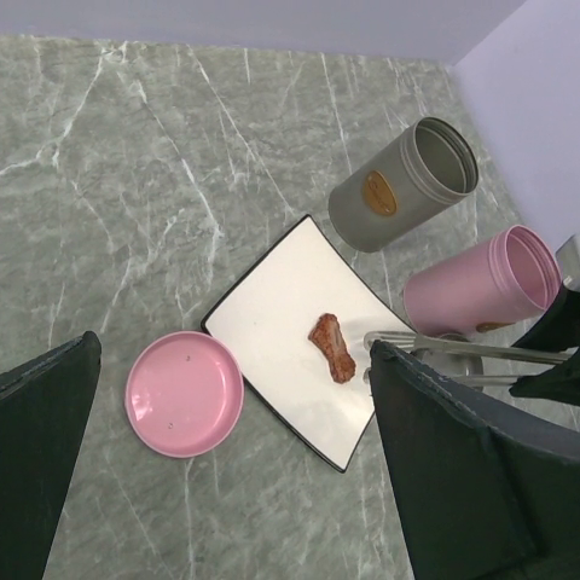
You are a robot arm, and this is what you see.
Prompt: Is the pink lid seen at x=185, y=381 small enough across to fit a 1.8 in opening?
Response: no

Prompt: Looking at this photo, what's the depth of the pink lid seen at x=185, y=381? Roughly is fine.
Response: 18 in

